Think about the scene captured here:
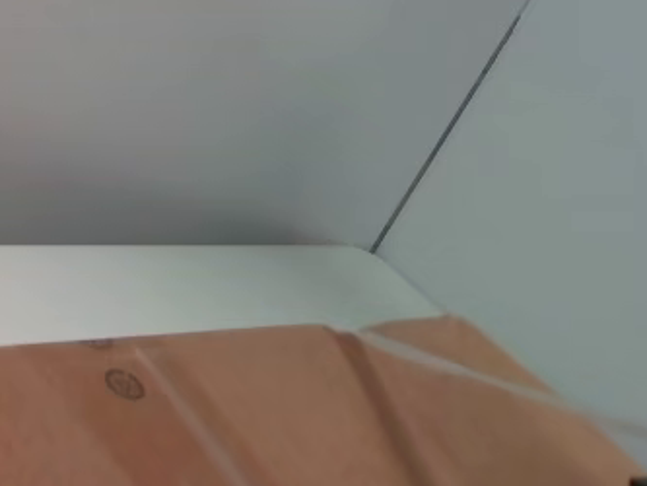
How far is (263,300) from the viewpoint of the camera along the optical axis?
77.0 centimetres

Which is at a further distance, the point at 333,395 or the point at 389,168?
the point at 389,168

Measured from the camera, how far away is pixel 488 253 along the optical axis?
90.0 centimetres

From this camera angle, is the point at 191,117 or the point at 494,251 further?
the point at 494,251

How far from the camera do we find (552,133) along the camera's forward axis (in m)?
0.871

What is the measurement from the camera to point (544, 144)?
2.867 feet

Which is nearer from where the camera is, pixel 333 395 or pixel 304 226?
pixel 333 395

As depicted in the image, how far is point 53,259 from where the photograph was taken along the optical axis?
680mm

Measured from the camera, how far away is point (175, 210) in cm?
80.6

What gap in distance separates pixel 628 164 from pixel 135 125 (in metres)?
0.345

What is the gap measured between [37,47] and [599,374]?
1.452 feet

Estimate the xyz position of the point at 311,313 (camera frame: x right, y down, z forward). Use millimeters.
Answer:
(-8, 48, 792)

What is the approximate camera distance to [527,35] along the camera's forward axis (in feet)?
2.896

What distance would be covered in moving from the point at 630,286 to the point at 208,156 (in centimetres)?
30.8

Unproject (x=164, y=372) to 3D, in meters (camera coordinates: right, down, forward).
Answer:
(-0.077, 0.062, 0.571)

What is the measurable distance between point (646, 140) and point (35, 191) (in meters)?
0.413

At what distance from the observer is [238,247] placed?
2.706 feet

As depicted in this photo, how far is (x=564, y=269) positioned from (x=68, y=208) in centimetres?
35.6

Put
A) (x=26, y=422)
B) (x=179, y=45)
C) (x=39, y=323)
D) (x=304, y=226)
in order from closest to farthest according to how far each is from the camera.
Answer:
1. (x=26, y=422)
2. (x=39, y=323)
3. (x=179, y=45)
4. (x=304, y=226)

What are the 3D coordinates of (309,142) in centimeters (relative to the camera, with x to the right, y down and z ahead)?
(-1.0, -7.1, 84.3)

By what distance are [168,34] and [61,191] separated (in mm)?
119

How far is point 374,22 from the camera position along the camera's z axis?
0.804 metres

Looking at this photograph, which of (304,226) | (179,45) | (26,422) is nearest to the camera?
(26,422)
